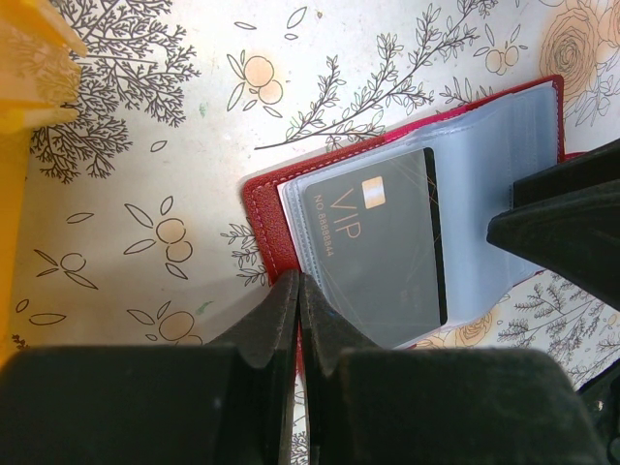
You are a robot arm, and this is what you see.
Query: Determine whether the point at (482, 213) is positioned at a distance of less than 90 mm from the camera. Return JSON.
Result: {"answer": false}
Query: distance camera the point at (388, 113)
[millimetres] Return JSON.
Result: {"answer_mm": 149}
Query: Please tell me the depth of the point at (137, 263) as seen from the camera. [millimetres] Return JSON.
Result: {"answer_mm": 128}
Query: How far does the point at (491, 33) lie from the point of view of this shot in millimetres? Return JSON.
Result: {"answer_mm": 157}
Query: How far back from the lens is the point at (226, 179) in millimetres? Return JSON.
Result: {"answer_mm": 132}
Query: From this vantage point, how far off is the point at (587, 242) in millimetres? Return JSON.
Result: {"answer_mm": 135}
